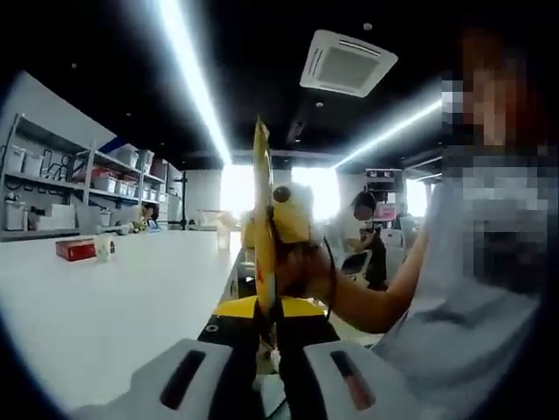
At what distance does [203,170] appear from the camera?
514.0 centimetres

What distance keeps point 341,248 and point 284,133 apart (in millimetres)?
2962

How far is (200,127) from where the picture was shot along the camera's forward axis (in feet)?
10.604

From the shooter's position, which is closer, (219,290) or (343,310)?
(343,310)

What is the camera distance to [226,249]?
84.8cm

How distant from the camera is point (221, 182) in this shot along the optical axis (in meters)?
5.126

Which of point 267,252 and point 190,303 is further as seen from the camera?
point 190,303

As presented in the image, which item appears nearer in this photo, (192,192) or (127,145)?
(127,145)

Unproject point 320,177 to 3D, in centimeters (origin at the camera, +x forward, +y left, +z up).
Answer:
(535.0, -132.0, 105.9)

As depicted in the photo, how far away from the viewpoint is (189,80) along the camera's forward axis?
1.669 meters

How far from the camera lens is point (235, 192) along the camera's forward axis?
200.91 inches

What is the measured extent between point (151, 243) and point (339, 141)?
4.189 m

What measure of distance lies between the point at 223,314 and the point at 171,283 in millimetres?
377

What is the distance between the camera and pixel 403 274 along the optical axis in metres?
0.308

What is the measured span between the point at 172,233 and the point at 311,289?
148.6cm

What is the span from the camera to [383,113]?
99.43 inches

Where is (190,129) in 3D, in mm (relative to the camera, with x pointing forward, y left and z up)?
(3227, 1733, 1706)

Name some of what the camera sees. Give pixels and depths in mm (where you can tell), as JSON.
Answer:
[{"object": "small white cup", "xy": [103, 251]}, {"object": "red box", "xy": [74, 251]}, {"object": "white table", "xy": [131, 306], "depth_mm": 216}, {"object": "yellow coffee pouch", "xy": [262, 224], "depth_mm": 98}]
